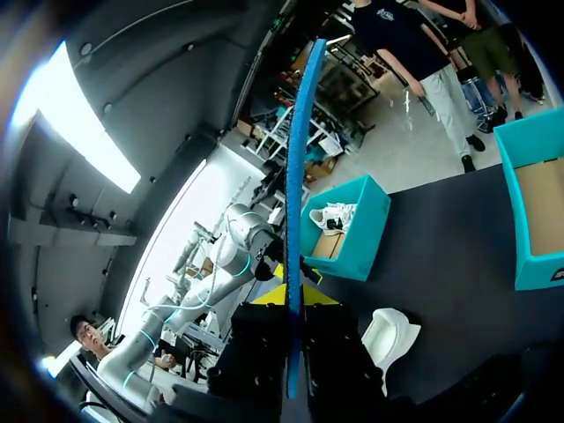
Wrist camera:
Given the spot at column 292, row 195 and the spot at column 177, row 274, the farther one from the lens is the spot at column 177, row 274.
In camera coordinates, the spot at column 192, row 302 has a depth of 54 centimeters.
Of the pair the spot at column 429, row 248 and the spot at column 385, row 250, the one farther out is the spot at column 385, row 250.
Looking through the camera, the spot at column 331, row 241 is about 75 centimeters away.
Looking through the camera, the spot at column 204, row 190 is about 420 centimeters away.
